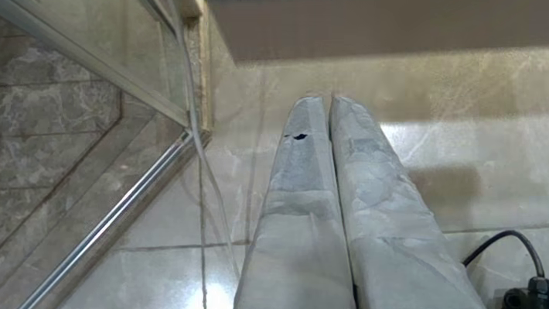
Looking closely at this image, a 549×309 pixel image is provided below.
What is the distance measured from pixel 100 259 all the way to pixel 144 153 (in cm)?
16.8

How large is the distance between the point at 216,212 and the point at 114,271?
0.169 meters

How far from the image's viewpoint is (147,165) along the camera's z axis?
72.4 cm

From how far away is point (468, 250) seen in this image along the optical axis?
743 mm

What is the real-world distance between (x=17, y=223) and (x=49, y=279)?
9.1cm

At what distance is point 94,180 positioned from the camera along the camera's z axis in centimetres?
72.2

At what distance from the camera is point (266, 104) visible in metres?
0.762

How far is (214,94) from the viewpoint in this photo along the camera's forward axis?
76.5 cm

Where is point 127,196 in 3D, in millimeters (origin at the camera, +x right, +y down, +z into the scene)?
(-209, 59, 720)

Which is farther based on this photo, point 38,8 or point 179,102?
point 179,102

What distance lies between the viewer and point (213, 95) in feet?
2.504

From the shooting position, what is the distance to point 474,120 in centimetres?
75.3

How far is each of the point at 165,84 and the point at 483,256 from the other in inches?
20.38

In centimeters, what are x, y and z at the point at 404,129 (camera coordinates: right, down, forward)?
(19.5, -3.8, 75.4)

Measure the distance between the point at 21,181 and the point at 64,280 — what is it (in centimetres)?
15.3

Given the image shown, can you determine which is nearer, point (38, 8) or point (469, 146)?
point (38, 8)

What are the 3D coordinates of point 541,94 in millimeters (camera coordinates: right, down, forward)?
(407, -92, 753)

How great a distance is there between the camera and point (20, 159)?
0.721 meters

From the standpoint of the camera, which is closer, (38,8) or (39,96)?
(38,8)

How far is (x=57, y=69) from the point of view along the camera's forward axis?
2.422ft

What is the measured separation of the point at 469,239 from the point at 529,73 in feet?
0.885
